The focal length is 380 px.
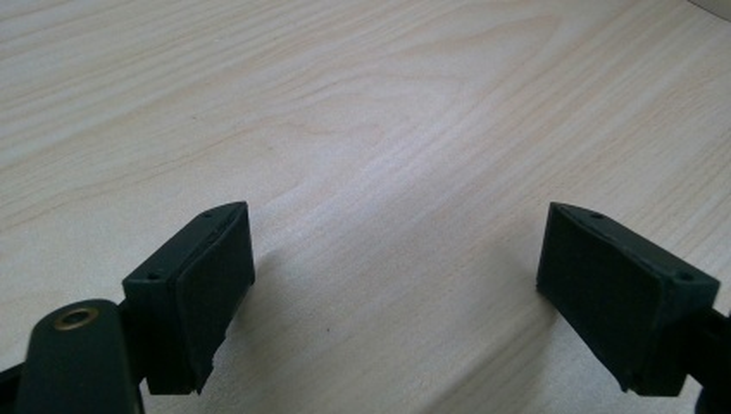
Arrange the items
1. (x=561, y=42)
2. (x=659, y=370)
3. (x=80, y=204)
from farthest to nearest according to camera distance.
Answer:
(x=561, y=42), (x=80, y=204), (x=659, y=370)

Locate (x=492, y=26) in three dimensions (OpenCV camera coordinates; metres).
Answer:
(0.055, -0.078, 0.161)

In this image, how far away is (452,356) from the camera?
0.101 meters

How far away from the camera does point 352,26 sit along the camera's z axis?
0.522 feet

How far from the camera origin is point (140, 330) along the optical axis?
6.1cm

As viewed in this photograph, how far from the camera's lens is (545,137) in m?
0.136

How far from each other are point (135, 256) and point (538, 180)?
0.131 metres

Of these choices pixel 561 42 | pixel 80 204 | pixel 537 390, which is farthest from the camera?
pixel 561 42

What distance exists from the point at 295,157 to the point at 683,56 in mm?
168

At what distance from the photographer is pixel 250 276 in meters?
0.103

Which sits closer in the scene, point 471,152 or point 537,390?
point 537,390

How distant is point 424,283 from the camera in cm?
11.0

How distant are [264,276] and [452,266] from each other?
0.183 feet

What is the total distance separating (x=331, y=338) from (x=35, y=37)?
171mm

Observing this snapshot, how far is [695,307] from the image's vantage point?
0.202 feet

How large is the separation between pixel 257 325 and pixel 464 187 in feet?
0.254

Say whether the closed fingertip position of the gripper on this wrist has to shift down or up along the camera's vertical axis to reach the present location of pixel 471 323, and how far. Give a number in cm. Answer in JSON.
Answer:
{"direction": "down", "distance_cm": 2.5}

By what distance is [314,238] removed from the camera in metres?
0.115

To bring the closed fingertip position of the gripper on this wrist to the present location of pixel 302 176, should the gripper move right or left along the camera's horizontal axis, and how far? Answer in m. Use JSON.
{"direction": "left", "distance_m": 0.031}

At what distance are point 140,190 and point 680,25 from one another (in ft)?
0.757

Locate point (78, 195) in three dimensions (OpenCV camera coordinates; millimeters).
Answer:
(-93, -4, 119)

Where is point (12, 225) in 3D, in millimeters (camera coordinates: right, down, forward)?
(-109, 5, 114)

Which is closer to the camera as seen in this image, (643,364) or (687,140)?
(643,364)

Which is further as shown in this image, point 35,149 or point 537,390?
point 35,149

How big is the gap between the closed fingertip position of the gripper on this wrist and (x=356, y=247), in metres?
0.013

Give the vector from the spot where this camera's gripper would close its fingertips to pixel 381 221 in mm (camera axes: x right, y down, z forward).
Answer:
(-4, -3, 5)

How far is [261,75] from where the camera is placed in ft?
0.476
